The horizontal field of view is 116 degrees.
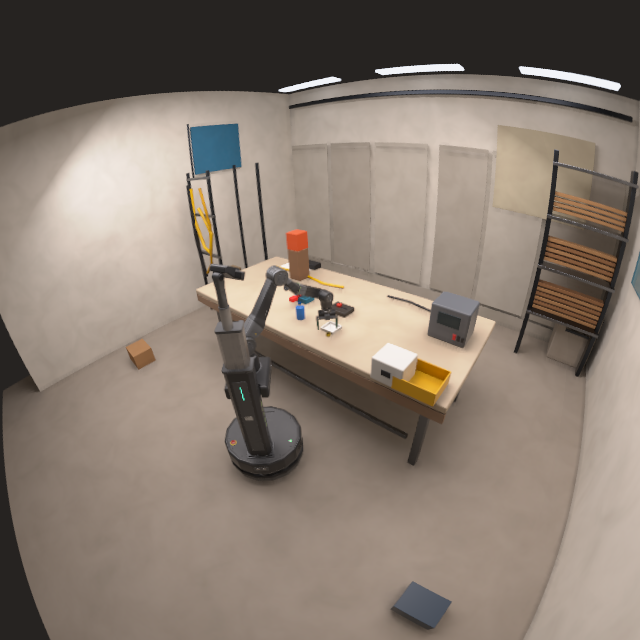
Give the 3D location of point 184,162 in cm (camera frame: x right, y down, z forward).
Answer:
(-171.7, -199.6, 341.4)

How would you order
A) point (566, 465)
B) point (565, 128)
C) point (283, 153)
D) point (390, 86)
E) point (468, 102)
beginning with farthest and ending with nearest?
point (283, 153) > point (390, 86) > point (468, 102) > point (565, 128) > point (566, 465)

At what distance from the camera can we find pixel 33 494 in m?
1.60

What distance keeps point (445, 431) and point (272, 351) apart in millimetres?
1946

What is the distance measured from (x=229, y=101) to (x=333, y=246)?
276.5 cm

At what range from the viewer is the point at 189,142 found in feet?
10.99

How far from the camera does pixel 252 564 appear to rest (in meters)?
1.47

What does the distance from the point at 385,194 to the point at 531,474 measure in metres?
3.60

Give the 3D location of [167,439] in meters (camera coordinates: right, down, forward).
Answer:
(-1.283, 1.005, 2.319)

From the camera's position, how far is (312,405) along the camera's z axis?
8.745 ft

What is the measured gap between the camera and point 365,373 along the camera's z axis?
5.941 ft

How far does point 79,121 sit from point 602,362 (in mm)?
5851

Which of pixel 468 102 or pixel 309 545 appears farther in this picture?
pixel 468 102

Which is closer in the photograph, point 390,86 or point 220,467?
point 220,467

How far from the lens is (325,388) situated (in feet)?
9.34

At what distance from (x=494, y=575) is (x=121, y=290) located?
447.6 centimetres

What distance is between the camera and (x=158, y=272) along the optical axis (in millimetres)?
3675

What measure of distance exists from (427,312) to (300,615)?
7.383 ft

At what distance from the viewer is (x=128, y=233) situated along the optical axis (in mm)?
3191

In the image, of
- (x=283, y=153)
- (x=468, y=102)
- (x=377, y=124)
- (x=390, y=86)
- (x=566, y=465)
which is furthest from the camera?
(x=283, y=153)

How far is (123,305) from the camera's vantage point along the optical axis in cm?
341.6

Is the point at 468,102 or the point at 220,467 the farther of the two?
the point at 468,102

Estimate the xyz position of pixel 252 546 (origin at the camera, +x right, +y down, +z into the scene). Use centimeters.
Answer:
(-41.8, 140.1, 157.7)
